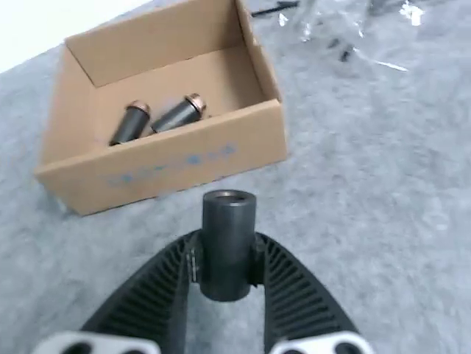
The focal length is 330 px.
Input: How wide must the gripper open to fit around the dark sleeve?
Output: 1.9 cm
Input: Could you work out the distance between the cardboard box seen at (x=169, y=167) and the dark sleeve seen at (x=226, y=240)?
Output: 11.1 cm
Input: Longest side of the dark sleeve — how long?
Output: 3.8 cm
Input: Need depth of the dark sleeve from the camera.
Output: 10.7 cm
